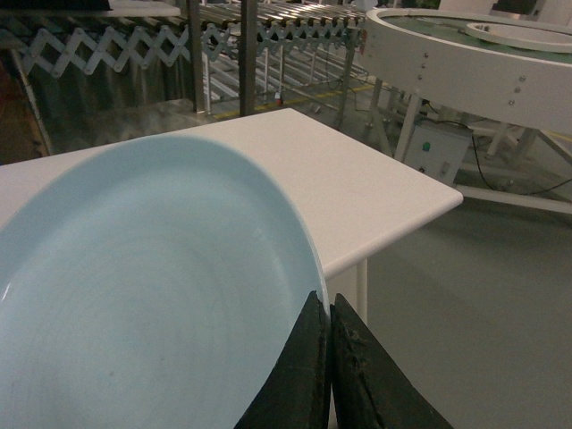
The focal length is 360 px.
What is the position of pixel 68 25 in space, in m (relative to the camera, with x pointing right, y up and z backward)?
(-0.872, 0.775, -1.396)

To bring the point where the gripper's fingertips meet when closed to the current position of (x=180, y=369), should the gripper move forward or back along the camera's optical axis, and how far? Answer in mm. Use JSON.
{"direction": "forward", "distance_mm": 26}

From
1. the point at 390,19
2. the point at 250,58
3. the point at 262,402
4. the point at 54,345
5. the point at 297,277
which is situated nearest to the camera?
the point at 262,402

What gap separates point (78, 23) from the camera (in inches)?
55.74

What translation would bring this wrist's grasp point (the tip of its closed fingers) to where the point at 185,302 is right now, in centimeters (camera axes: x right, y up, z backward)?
(-5.0, -0.8, -3.9)

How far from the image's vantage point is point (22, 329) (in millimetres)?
151

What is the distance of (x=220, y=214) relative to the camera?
0.15 metres

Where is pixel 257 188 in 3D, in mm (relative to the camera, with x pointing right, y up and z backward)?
(-13, 13, -137)

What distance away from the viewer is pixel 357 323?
85 mm

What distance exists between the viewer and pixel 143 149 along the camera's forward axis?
6.30 inches

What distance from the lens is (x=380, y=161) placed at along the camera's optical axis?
72.1 cm

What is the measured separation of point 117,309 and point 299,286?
0.08 metres

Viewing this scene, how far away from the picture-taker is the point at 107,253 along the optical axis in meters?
0.16

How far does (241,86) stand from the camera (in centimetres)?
122.6

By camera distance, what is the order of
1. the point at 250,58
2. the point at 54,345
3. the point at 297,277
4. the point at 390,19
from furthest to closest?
the point at 390,19, the point at 250,58, the point at 54,345, the point at 297,277

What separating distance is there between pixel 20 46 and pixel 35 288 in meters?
1.56

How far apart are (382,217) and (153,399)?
0.48 meters

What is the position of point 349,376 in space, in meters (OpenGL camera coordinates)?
(0.012, -0.032, -0.075)

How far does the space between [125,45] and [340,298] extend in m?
1.74

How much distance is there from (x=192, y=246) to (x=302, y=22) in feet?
7.28

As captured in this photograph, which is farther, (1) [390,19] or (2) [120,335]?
(1) [390,19]

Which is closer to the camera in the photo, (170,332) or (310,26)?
(170,332)

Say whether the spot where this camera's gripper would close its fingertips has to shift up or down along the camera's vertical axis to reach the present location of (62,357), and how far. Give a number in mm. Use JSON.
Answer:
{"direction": "down", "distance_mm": 32}

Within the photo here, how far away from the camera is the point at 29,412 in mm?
132

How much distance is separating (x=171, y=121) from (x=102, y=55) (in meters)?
0.37

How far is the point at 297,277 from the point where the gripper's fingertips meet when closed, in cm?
2.1

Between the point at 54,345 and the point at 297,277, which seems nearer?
the point at 297,277
